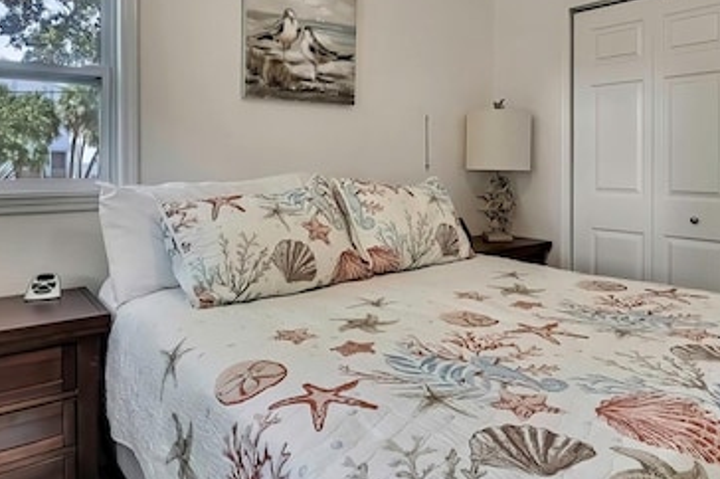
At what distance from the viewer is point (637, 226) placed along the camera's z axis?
9.28 feet

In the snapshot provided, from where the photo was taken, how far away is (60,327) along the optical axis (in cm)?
172

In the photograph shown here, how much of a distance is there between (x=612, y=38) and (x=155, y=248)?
2.52 m

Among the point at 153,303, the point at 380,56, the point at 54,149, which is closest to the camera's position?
the point at 153,303

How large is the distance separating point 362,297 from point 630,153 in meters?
1.87

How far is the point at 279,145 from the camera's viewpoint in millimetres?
2601

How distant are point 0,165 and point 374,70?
1.75 metres

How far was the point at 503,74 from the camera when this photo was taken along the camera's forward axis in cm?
339

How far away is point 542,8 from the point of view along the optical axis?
10.1 ft

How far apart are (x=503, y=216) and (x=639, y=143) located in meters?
0.90

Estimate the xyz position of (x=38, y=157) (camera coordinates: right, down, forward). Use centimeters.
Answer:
(-121, -32, 210)

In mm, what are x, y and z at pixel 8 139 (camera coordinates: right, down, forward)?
(-1286, -379, 2038)

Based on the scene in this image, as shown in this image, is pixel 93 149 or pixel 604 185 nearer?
pixel 93 149

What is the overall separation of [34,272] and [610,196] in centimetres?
274

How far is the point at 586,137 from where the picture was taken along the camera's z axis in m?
3.01

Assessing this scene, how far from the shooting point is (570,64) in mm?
3008

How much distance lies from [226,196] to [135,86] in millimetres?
682

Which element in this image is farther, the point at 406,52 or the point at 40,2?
the point at 406,52

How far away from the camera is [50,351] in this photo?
1.74 m

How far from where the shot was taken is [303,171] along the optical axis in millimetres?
2685

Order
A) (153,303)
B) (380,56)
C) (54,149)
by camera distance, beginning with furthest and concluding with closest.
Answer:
(380,56) → (54,149) → (153,303)

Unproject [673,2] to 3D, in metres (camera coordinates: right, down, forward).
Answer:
(1.57, -1.19, 2.51)
